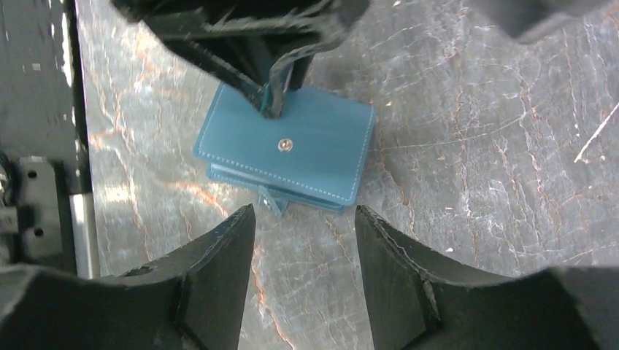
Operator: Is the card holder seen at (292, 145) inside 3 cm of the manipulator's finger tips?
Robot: Nope
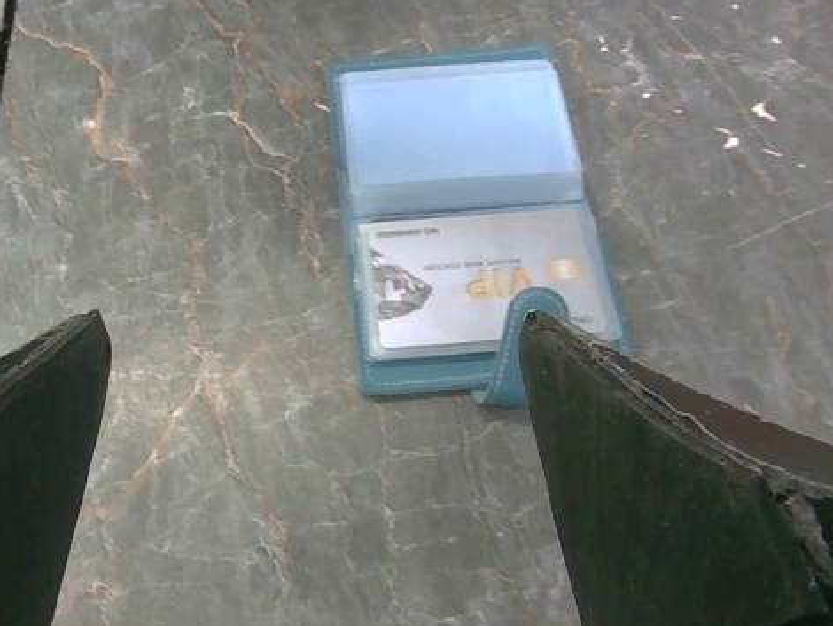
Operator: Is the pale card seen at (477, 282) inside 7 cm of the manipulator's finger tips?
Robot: Nope
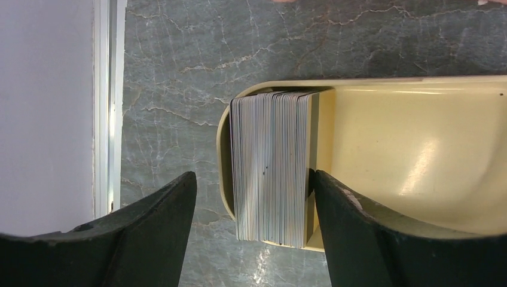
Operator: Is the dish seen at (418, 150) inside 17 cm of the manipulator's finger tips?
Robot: Yep
